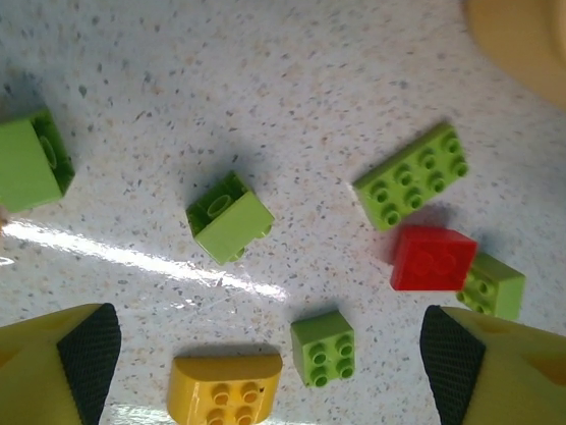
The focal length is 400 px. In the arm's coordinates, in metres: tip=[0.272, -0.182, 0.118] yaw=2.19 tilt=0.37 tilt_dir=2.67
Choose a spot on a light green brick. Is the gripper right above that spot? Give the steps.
Light green brick: at (229, 216)
Where the gripper would land: (197, 187)
Gap right in the image ≈ 0.008 m
Gap up in the image ≈ -0.004 m
Image right, in the arm's axes = (cos(yaw), sin(yaw)) = (cos(2.19), sin(2.19)) = (-0.580, 0.814)
Image up, in the arm's axes = (-sin(yaw), cos(yaw)) = (-0.814, -0.580)
Move = gap right × image right + gap up × image up = 0.008 × (-0.580, 0.814) + (-0.004) × (-0.814, -0.580) = (-0.001, 0.009) m
Goal = tip + move = (0.272, -0.182) + (-0.001, 0.009) = (0.271, -0.173) m
Length of the move = √((-0.001)² + 0.009²) = 0.009 m
Lined up (within 0.02 m)? 0.009 < 0.02, so yes
